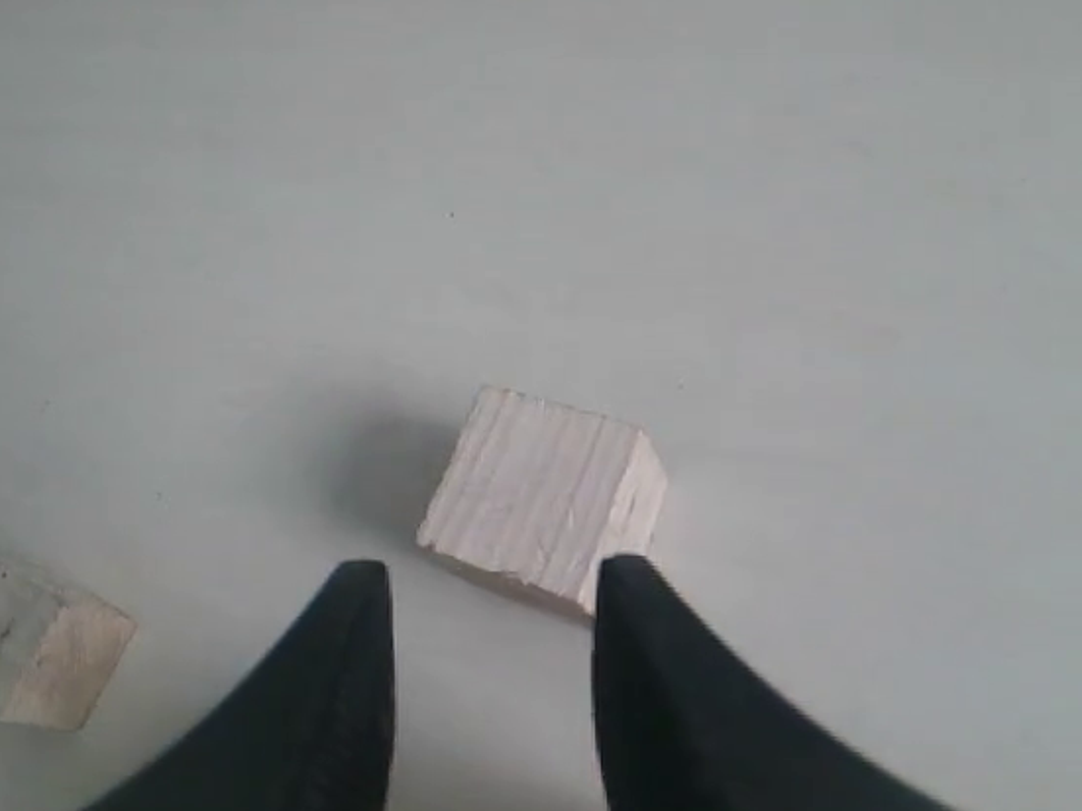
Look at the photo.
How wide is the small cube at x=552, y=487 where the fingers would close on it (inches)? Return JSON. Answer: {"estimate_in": 2.5}
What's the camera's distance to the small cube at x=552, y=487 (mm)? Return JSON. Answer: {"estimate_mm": 261}
